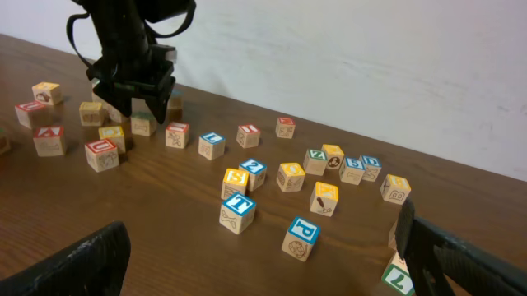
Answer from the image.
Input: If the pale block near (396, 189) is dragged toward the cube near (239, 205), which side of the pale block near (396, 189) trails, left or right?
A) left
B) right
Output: B
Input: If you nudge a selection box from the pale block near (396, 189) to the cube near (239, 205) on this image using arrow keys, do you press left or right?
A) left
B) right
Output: A
